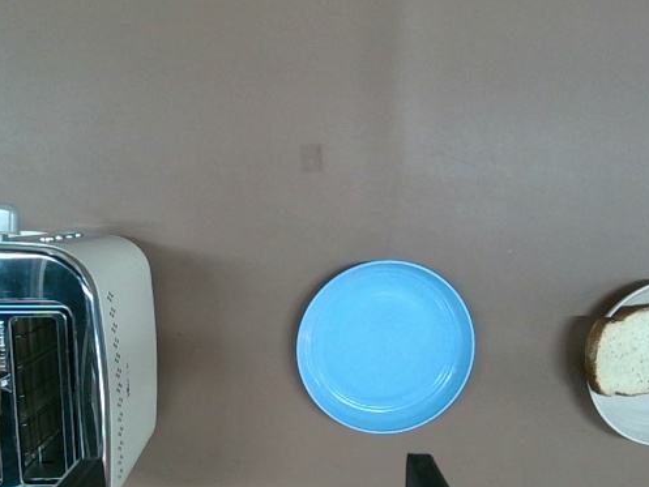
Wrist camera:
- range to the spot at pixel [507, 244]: 58.7 centimeters
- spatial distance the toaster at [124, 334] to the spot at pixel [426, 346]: 32.9 centimeters
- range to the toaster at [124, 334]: 42.8 centimeters
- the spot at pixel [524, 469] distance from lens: 60.9 centimeters
